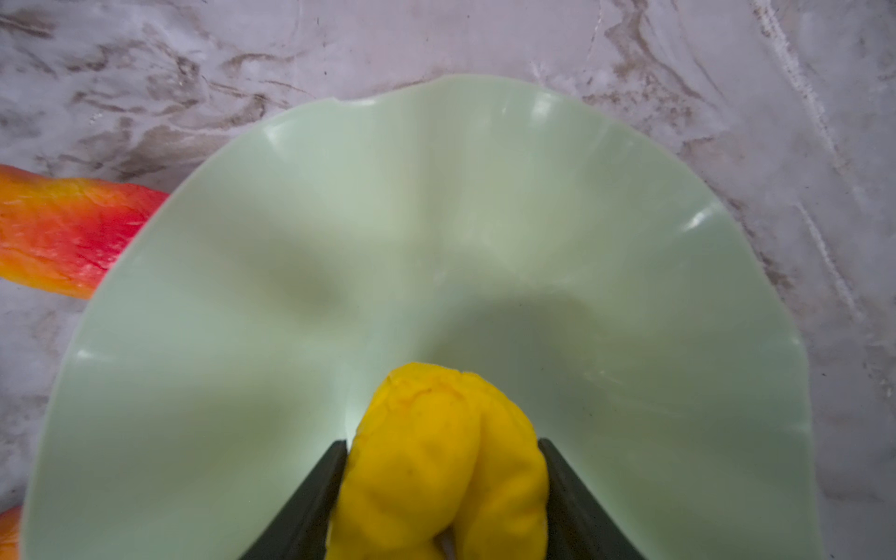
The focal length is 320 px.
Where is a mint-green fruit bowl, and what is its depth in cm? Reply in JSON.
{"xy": [455, 222], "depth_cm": 12.5}
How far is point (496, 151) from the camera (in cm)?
10.1
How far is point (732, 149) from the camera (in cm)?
16.7
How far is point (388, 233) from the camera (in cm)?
12.2
